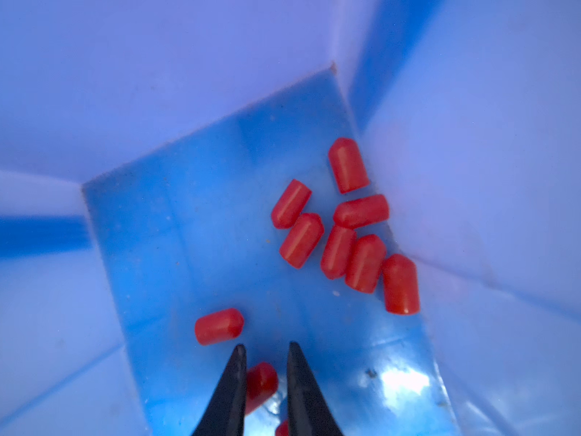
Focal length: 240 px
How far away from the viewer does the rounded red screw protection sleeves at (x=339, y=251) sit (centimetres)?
9.4 cm
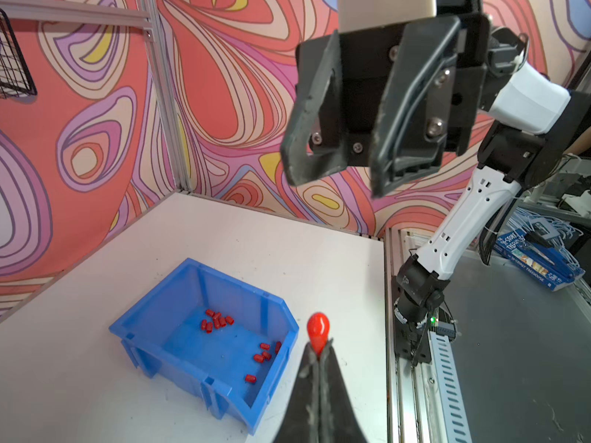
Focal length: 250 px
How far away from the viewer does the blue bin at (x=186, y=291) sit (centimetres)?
49.7 cm
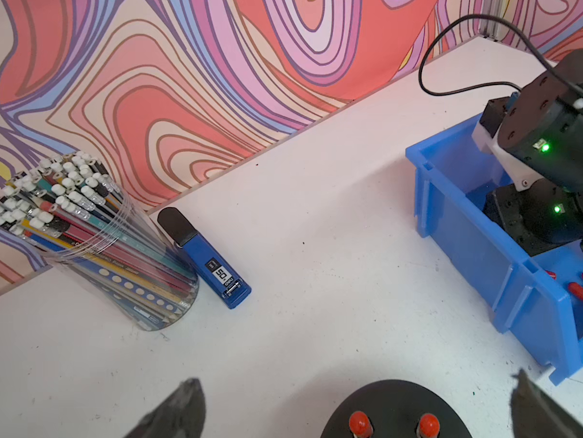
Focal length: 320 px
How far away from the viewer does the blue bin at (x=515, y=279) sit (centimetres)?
24.4 cm
